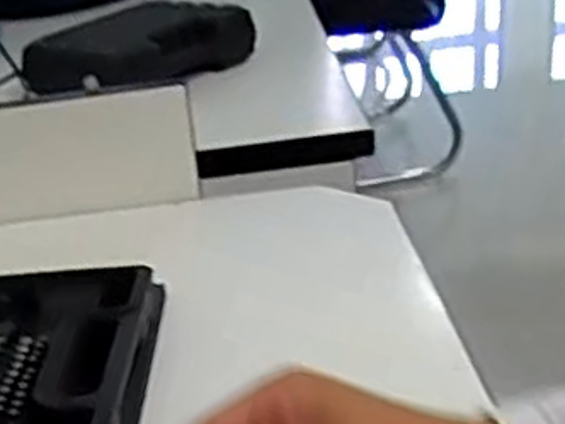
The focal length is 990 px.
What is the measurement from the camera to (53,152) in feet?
2.48

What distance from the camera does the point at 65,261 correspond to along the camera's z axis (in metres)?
0.78

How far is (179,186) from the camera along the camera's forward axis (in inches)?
30.75

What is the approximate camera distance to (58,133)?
75.3 cm

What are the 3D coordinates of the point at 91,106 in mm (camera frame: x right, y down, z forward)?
(-145, -78, 748)

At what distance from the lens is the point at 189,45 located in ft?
3.33

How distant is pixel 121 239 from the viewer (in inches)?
30.17

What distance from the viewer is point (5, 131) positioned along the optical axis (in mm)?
749

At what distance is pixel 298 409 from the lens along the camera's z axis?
0.36m

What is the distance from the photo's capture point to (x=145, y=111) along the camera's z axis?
75.5cm
